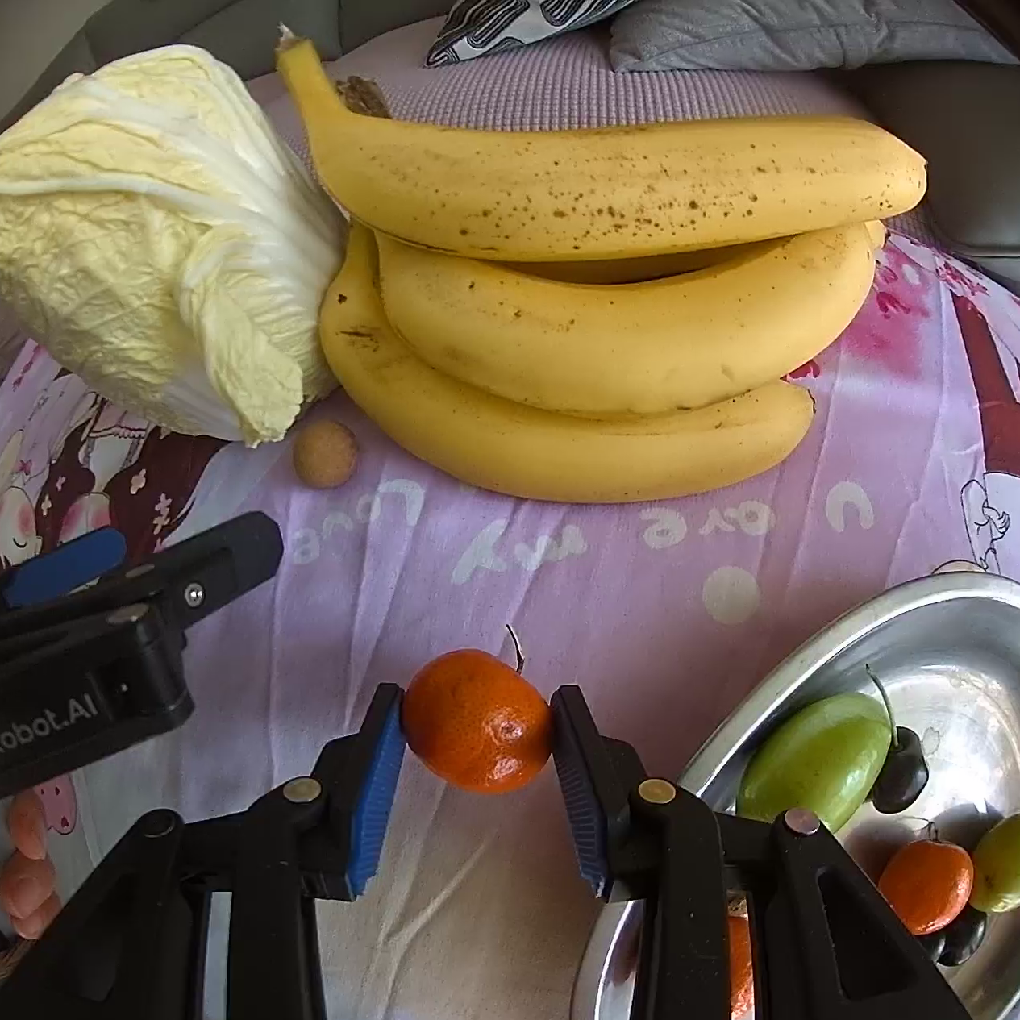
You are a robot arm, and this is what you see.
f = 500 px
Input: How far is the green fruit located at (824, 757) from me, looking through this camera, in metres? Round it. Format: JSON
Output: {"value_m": 0.10}
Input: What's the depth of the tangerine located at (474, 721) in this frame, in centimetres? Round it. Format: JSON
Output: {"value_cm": 10}
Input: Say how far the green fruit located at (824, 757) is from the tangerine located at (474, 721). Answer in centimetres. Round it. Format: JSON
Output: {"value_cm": 10}
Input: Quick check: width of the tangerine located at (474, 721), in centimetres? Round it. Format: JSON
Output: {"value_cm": 4}
